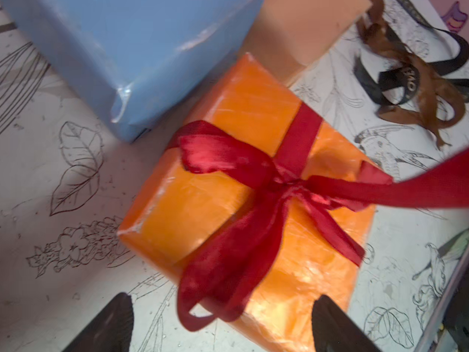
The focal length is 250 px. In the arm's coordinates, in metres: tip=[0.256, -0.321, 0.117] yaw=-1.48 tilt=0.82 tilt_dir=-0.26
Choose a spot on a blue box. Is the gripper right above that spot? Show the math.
Blue box: at (133, 18)
Spot straight below the gripper: (205, 296)
Gap right in the image ≈ -0.045 m
Gap up in the image ≈ 0.138 m
Image right, in the arm's axes = (cos(yaw), sin(yaw)) = (cos(-1.48), sin(-1.48)) = (0.091, -0.996)
Image up, in the arm's axes = (-sin(yaw), cos(yaw)) = (0.996, 0.091)
Move = gap right · image right + gap up · image up = -0.045 · (0.091, -0.996) + 0.138 · (0.996, 0.091) = (0.133, 0.057) m
Goal = tip + move = (0.256, -0.321) + (0.133, 0.057) = (0.389, -0.264) m
Distance to move = √(0.133² + 0.057²) = 0.145 m
Lined up (within 0.02 m)? 0.145 ≥ 0.02, so no
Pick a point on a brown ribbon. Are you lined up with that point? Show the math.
Brown ribbon: at (433, 88)
Spot straight below the gripper: (205, 296)
Gap right in the image ≈ 0.327 m
Gap up in the image ≈ 0.211 m
Image right, in the arm's axes = (cos(yaw), sin(yaw)) = (cos(-1.48), sin(-1.48)) = (0.091, -0.996)
Image up, in the arm's axes = (-sin(yaw), cos(yaw)) = (0.996, 0.091)
Move = gap right · image right + gap up · image up = 0.327 · (0.091, -0.996) + 0.211 · (0.996, 0.091) = (0.240, -0.306) m
Goal = tip + move = (0.256, -0.321) + (0.240, -0.306) = (0.496, -0.627) m
Distance to move = √(0.240² + (-0.306)²) = 0.389 m
Lined up (within 0.02 m)? 0.389 ≥ 0.02, so no
